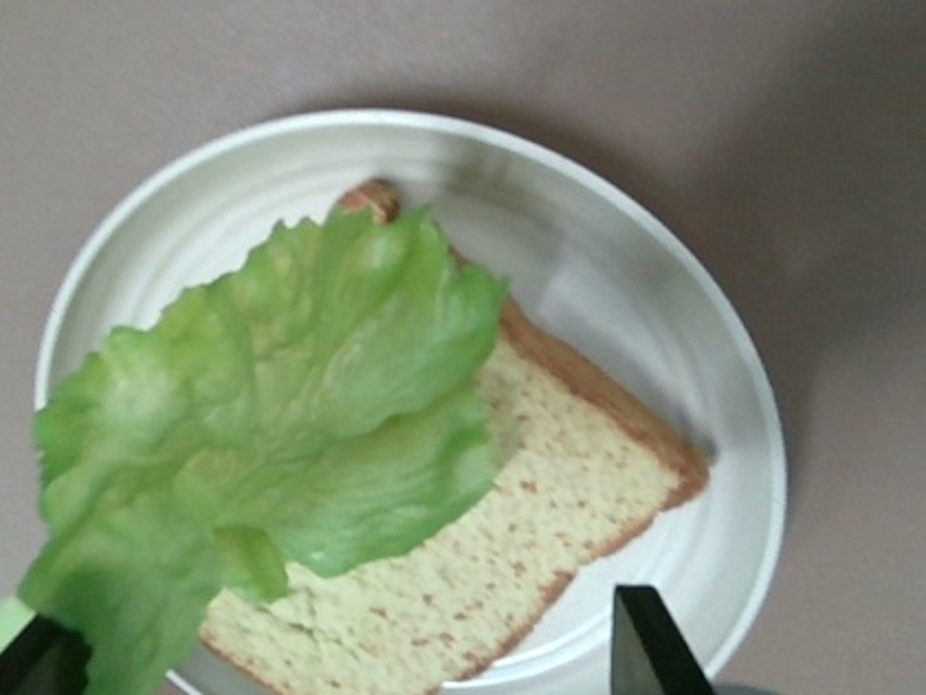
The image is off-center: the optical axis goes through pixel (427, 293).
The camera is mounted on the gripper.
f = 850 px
**Question:** Express the lettuce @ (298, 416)'s location in a fingertip-centered frame whose axes match the camera (x right, y down, z forward). Units: centimetres.
**Answer:** [-1.1, -3.9, -2.2]

**Question:** How far and in which direction is the slice from the gripper's fingertips? Give it as x, y, z in centimetres using camera axes x right, y down, z forward.
**Answer:** [-0.7, 4.2, 8.3]

